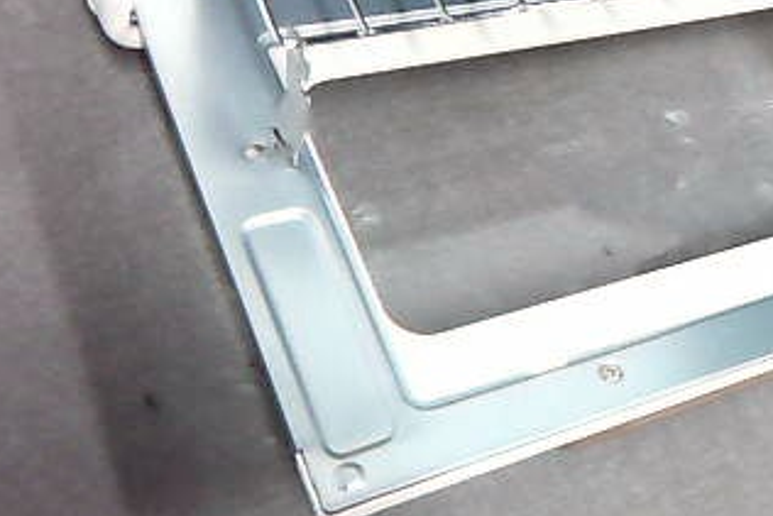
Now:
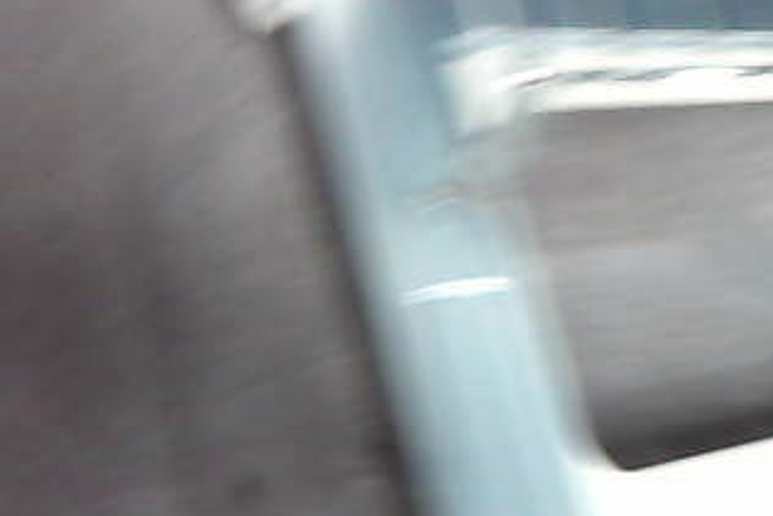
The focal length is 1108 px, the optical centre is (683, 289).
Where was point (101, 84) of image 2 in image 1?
[0, 124]
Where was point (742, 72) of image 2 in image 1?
[506, 27]
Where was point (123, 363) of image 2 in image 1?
[42, 322]
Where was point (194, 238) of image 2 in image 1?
[86, 226]
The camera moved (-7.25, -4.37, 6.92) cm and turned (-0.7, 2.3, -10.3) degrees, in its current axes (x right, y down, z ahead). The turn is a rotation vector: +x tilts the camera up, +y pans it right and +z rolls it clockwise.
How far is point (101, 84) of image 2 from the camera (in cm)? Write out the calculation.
In image 1: (0, 124)
Lens distortion: small
Without the rotation = (0, 124) rotated by (0.7, -2.3, 10.3) degrees = (-21, -21)
Disparity in x = -21 - 101 = -122 px
Pixels from centre = -21 - 683 = -704 px
Depth = (focal length * move right - pixels from centre * move ahead) / disparity = (1108 * (-7.25) - (-704) * 6.92) / (-122) = (-8033 - (-4871.68)) / (-122) = -3161.32 / (-122) = 25.9 cm
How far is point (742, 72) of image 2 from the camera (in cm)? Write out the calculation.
In image 1: (506, 27)
Lens distortion: small
Without the rotation = (506, 27) rotated by (0.7, -2.3, 10.3) degrees = (511, -21)
Disparity in x = 511 - 742 = -231 px
Pixels from centre = 511 - 683 = -172 px
Depth = (focal length * move right - pixels from centre * move ahead) / disparity = (1108 * (-7.25) - (-172) * 6.92) / (-231) = (-8033 - (-1190.24)) / (-231) = -6842.76 / (-231) = 29.6 cm
